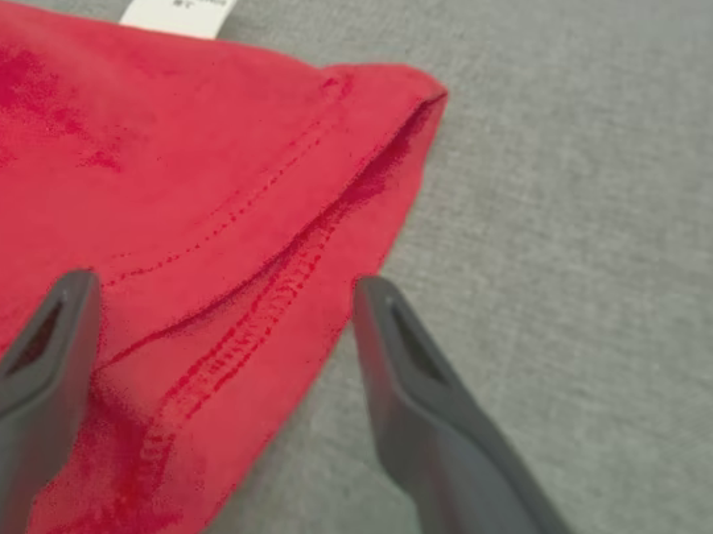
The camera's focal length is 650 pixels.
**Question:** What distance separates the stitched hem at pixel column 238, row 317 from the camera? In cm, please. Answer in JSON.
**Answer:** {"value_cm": 11.5}

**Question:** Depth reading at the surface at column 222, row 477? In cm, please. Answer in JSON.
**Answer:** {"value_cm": 9.7}

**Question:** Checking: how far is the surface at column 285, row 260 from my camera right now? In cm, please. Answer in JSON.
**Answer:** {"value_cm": 12.8}

